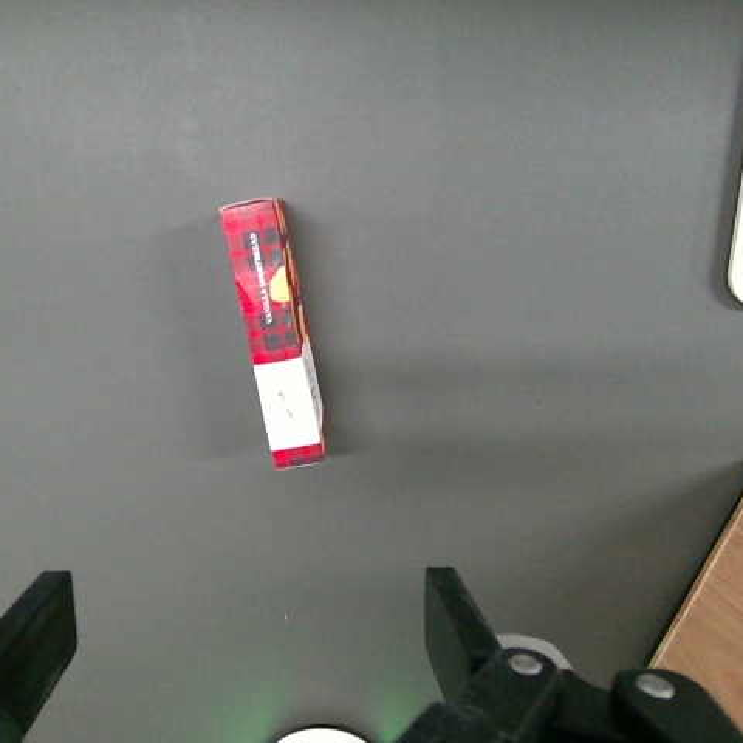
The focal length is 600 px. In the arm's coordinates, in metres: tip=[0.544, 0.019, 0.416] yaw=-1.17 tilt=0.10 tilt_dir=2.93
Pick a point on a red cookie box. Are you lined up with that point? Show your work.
Red cookie box: at (276, 333)
Spot straight below the gripper: (294, 346)
Error right in the image ≈ -0.014 m
Error up in the image ≈ 0.010 m
Image right, in the arm's axes = (cos(yaw), sin(yaw)) = (cos(-1.17), sin(-1.17)) = (0.390, -0.921)
Image up, in the arm's axes = (-sin(yaw), cos(yaw)) = (0.921, 0.390)
Move = error right × image right + error up × image up = -0.014 × (0.390, -0.921) + 0.010 × (0.921, 0.390) = (0.004, 0.017) m
Goal = tip + move = (0.544, 0.019) + (0.004, 0.017) = (0.548, 0.036) m
Distance to move = √(0.004² + 0.017²) = 0.017 m
Lined up (within 0.02 m)? 0.017 < 0.02, so yes
